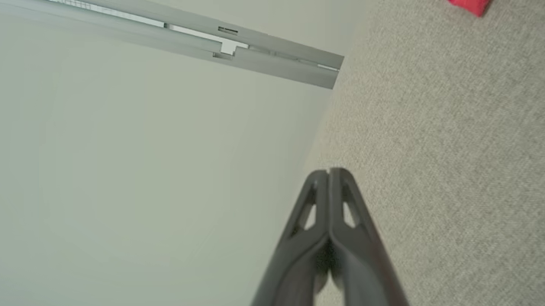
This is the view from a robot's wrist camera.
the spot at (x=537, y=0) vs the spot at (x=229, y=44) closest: The spot at (x=537, y=0).
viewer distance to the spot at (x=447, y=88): 20.1 cm.
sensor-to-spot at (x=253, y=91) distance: 72.7 cm.
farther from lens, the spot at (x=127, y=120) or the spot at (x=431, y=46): The spot at (x=127, y=120).
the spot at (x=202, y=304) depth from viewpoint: 109.7 cm.
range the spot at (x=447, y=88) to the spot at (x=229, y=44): 52.2 cm.
